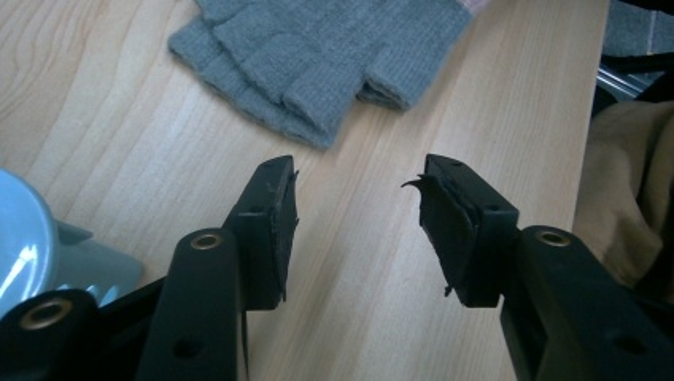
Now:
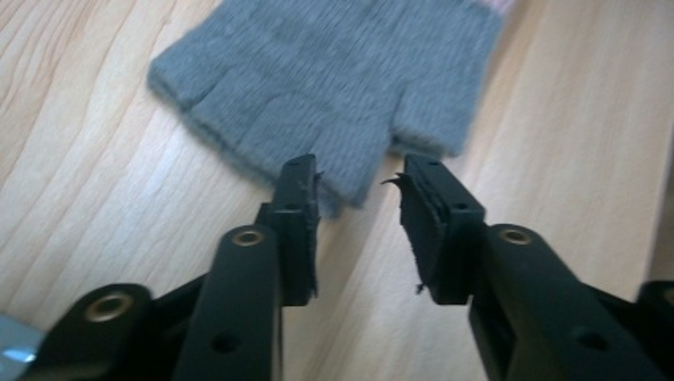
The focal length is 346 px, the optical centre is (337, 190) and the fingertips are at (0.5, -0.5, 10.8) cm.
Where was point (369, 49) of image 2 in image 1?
[360, 12]
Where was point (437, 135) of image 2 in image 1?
[399, 86]
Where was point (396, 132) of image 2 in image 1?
[366, 78]
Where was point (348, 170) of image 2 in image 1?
[321, 100]
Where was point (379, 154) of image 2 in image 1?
[349, 93]
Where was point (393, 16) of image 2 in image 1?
out of view
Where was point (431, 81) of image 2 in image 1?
[404, 48]
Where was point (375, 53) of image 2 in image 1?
[364, 16]
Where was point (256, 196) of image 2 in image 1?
[262, 136]
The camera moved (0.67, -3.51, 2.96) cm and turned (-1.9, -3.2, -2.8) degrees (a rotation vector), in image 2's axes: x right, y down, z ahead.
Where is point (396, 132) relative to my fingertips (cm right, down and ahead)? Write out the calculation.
Same point in image 1: (366, 78)
Lens distortion: small
Corrected for the turn = (366, 78) rotated by (1.9, 3.2, 2.8) degrees = (392, 66)
Shift in y = 66 - 132 = -66 px
Pixels from centre = 66 - 190 = -124 px
Depth = (focal length * move down - pixels from centre * move ahead) / shift = (346 * (-3.51) - (-124) * 2.96) / (-66) = (-1214.46 - (-367.04)) / (-66) = -847.42 / (-66) = 12.8 cm
Right of the camera = (x - centre x) * depth / focal length = (396 - 337) * 12.8 / 346 = 2.2 cm
Down from the camera = (y - centre y) * depth / focal length = (132 - 190) * 12.8 / 346 = -2.1 cm
From the fingertips = (right, down, depth) - fingertips = (2.2, -2.1, 12.8) - (0.5, -0.5, 10.8) = (1.7, -1.6, 2.0) cm
Between the fingers? no
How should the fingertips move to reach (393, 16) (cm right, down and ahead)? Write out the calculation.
Same point in image 1: out of view, so can't triangulate
Depth by eye ~ 15.0 cm
Right of the camera = (x - centre x) * depth / focal length = (393 - 337) * 15.0 / 346 = 2.4 cm
Down from the camera = (y - centre y) * depth / focal length = (16 - 190) * 15.0 / 346 = -7.5 cm
From the fingertips = (right, down, depth) - fingertips = (2.4, -7.5, 15.0) - (0.5, -0.5, 10.8) = (1.9, -7.0, 4.2) cm
Between the fingers? no
